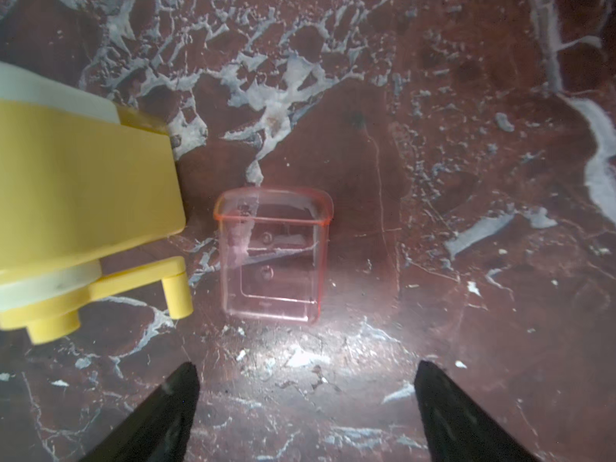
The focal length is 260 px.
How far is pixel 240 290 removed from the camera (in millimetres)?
154

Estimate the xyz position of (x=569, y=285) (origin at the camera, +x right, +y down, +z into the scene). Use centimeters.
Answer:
(12.8, 2.5, 12.8)

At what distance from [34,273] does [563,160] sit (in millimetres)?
213

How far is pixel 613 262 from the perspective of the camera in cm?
12.4

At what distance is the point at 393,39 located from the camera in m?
0.123

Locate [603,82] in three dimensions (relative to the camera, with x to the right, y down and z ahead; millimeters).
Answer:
(130, -61, 114)

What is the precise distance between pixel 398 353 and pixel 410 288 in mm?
36

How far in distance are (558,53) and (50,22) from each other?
265 millimetres

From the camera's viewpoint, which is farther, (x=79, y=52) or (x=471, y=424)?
(x=79, y=52)

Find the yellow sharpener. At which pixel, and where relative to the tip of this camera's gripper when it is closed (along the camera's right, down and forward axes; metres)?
(54, 179), offset (-0.083, -0.065, -0.012)

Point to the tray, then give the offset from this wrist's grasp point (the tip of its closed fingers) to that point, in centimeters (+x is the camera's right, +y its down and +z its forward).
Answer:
(274, 256), offset (-1.9, -3.6, 5.2)

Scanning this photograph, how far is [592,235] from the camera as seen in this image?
0.405 ft

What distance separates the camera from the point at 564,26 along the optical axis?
0.371 ft

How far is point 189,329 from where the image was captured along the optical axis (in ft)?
0.537

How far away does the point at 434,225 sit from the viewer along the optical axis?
0.133 m

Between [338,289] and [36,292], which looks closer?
[36,292]

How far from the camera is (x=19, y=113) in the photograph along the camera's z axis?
0.252ft

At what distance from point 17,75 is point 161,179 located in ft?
0.198

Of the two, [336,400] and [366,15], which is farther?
[336,400]
